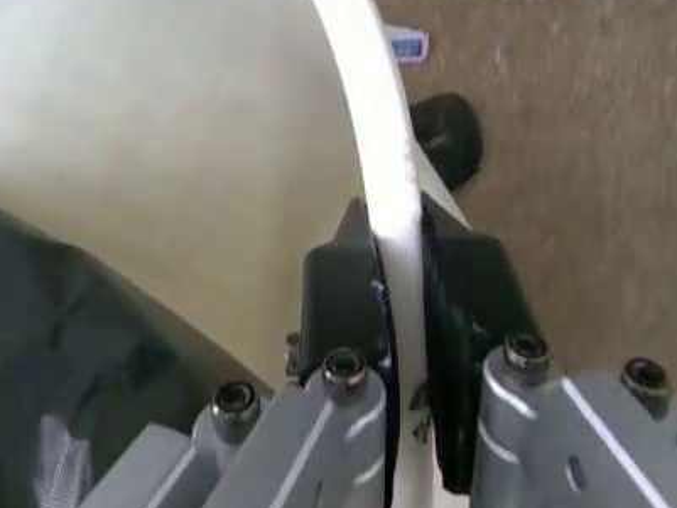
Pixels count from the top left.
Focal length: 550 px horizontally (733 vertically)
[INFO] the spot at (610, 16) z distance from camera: 15.4 in.
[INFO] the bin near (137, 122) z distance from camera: 8.8 in.
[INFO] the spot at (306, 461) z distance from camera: 2.9 in.
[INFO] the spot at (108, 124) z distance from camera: 8.8 in.
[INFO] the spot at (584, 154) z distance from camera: 15.2 in.
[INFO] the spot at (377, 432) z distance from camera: 3.4 in.
